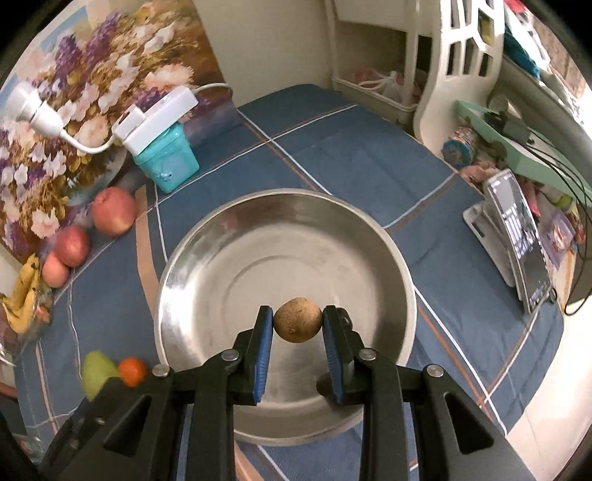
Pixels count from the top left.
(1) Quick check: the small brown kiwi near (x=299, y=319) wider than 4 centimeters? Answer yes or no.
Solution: no
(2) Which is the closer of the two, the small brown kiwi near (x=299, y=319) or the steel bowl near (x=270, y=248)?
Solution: the small brown kiwi
